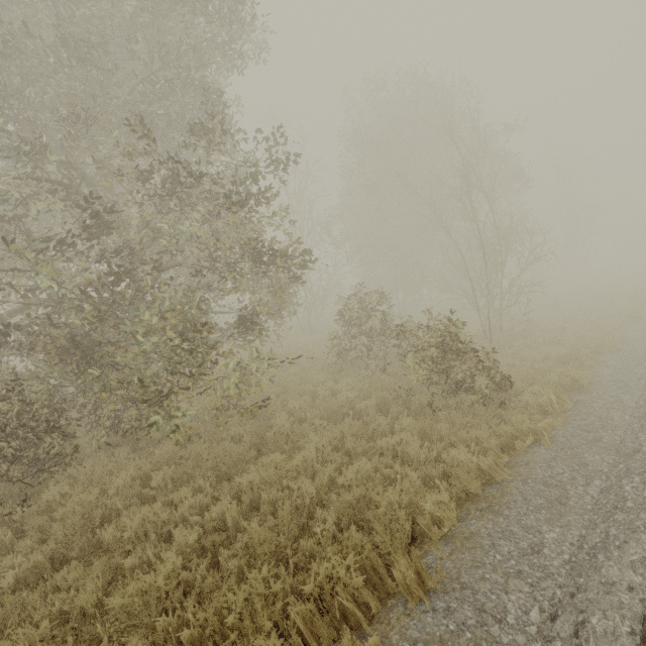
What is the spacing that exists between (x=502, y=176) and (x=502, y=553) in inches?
970

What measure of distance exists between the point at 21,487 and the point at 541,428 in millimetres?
9903

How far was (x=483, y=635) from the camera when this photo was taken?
2818 mm

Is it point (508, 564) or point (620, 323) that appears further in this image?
point (620, 323)

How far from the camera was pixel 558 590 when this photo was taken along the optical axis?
3.12 metres

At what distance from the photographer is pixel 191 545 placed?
15.1 feet

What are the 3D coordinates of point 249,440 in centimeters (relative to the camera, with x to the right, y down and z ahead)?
(-168, 269, 740)

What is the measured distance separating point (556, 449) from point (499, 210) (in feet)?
80.5

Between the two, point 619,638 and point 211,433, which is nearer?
point 619,638

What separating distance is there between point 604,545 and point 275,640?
3.51 metres

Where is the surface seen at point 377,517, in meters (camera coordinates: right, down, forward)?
(0.76, 2.75, 4.57)

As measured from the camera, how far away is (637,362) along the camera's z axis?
28.6ft

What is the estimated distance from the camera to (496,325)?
1261cm

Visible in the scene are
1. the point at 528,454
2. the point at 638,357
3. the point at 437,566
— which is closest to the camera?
the point at 437,566

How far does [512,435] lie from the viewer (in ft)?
20.4

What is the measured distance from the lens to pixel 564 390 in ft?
27.0

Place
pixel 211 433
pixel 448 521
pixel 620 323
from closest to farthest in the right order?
pixel 448 521 → pixel 211 433 → pixel 620 323

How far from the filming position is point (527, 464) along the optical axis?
17.0ft

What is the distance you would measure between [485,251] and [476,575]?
12.2m

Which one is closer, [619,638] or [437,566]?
[619,638]

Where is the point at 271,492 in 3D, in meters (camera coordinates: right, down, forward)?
(-0.90, 2.91, 5.56)

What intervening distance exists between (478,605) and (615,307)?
20.4 metres

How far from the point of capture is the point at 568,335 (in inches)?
487
